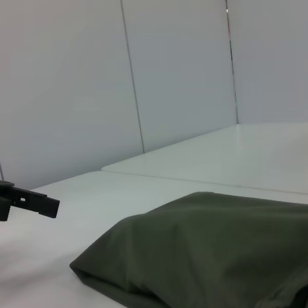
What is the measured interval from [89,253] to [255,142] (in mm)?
696

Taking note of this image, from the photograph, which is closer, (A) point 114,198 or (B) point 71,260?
(B) point 71,260

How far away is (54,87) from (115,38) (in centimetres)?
22.8

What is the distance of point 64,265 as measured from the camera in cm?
46.1

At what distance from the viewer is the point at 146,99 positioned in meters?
1.148

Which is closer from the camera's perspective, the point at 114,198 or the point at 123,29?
the point at 114,198

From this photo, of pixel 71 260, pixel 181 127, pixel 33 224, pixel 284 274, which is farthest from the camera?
pixel 181 127

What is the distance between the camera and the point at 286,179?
0.668 meters

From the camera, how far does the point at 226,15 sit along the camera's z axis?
51.59 inches

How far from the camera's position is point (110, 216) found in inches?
24.08

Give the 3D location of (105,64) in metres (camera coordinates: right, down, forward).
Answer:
(-0.129, -0.237, 1.055)

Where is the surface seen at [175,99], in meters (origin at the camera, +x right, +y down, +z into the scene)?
(0.066, -0.164, 1.215)

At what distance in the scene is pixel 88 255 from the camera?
0.423 m

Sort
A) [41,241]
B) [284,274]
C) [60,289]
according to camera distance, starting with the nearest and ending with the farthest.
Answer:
[284,274] → [60,289] → [41,241]

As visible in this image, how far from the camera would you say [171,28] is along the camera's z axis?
3.886 feet

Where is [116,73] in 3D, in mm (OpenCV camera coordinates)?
(-102, -220, 1079)

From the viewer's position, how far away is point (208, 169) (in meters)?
0.825

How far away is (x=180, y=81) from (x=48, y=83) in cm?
43.2

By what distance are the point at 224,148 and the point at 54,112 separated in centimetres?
43.6

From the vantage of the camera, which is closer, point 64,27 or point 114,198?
point 114,198

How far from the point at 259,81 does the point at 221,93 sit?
0.125m

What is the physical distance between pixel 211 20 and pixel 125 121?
45.9cm

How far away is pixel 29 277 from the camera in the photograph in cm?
44.4
